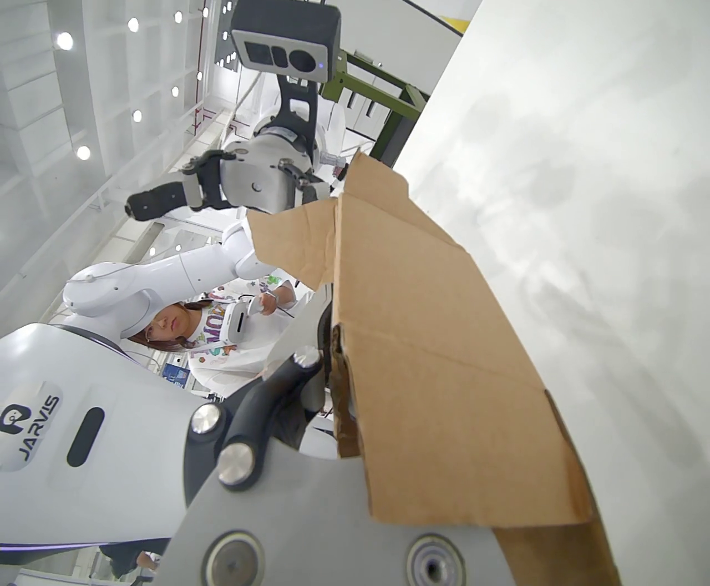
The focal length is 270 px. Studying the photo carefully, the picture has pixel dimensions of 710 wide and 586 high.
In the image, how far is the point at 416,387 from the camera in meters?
0.065

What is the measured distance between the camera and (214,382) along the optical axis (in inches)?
36.23

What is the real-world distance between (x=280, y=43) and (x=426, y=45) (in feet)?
4.853

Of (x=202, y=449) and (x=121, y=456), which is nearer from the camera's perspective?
(x=202, y=449)

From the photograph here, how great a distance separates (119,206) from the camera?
477.1 cm

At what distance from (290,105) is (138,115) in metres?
6.395

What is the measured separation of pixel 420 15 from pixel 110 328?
1.651 meters

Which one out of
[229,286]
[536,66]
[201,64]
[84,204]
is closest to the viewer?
[536,66]

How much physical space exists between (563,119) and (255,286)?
3.351ft

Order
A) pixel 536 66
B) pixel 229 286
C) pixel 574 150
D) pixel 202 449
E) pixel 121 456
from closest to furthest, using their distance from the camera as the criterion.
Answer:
pixel 202 449 < pixel 574 150 < pixel 536 66 < pixel 121 456 < pixel 229 286

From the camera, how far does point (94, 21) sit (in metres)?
3.128

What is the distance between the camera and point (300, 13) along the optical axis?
149 millimetres

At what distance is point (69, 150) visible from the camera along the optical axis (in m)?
3.554

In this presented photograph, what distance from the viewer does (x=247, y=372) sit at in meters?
0.942

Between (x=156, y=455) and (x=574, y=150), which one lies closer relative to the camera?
(x=574, y=150)

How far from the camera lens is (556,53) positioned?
9.53 inches

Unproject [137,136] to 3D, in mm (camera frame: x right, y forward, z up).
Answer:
(-3950, 4723, 2657)

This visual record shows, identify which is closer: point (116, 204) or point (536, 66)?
point (536, 66)

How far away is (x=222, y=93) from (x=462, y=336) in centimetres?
782.6

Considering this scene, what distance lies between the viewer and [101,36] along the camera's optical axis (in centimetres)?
333.4

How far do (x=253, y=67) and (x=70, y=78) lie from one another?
543.8cm

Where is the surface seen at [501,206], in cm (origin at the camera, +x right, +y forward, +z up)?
(16.9, 28.4, 7.9)

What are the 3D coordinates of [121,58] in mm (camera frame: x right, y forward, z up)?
(-3591, 3812, 3485)
